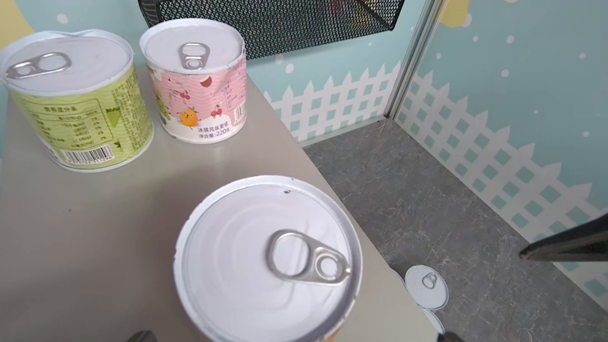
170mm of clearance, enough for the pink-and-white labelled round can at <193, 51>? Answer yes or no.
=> yes
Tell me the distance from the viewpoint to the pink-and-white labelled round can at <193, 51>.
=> 208mm
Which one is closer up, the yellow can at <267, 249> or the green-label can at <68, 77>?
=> the yellow can
